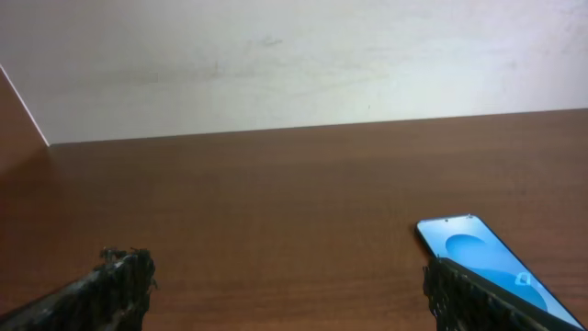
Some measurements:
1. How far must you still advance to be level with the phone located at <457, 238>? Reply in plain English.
Only counting the approach direction, the phone located at <457, 238> is forward of the fingertip plane by 7.1 in.
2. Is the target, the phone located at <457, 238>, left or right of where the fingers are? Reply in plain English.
With respect to the fingers, the phone located at <457, 238> is located on the right.
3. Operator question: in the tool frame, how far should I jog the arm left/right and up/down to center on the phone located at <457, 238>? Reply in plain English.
The sideways and vertical offset from the gripper's axis to the phone located at <457, 238> is 6.9 in right and 5.4 in down.
